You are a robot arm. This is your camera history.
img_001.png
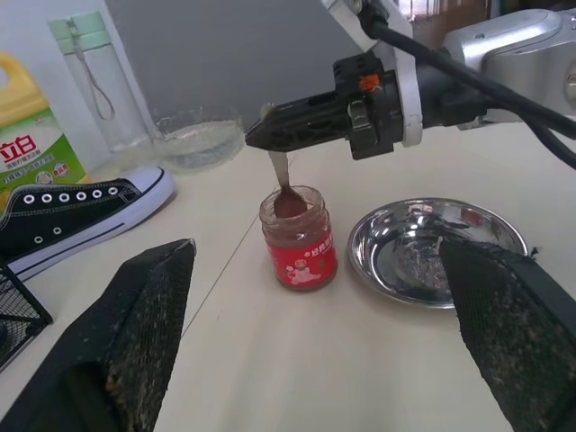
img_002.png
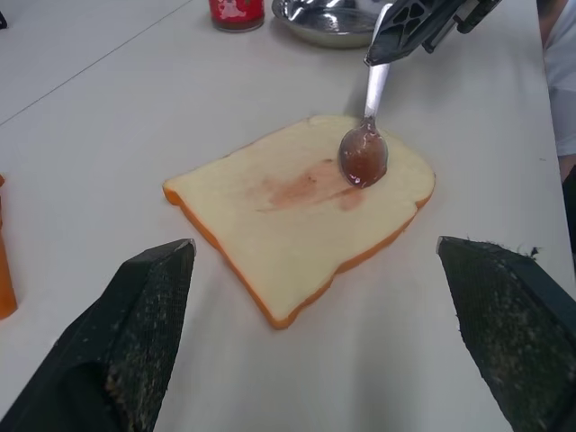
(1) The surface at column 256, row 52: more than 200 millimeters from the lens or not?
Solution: Yes
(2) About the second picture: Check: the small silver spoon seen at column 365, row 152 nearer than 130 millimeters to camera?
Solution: No
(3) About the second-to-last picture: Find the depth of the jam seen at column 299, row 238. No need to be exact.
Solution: The jam seen at column 299, row 238 sits about 275 millimeters away.
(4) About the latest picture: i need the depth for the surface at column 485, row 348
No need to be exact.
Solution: About 78 millimeters.
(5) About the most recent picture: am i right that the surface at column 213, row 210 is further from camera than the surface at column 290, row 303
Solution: Yes
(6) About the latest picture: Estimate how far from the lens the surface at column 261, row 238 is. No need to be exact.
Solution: About 182 millimeters from the camera.
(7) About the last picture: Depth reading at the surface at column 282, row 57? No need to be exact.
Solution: Approximately 334 millimeters.
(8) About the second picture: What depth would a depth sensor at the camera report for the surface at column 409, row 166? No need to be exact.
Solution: Around 215 millimeters.
